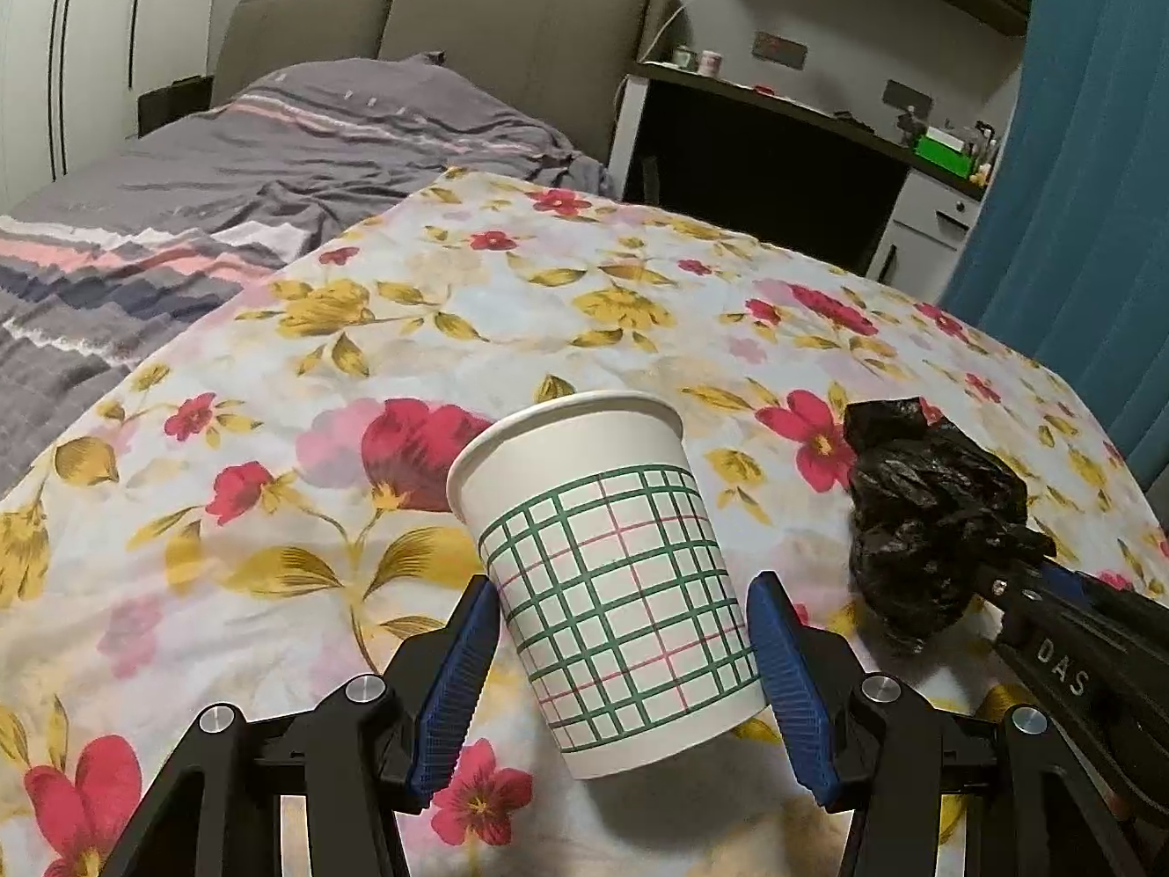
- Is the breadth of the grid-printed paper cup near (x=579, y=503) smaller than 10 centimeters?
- yes
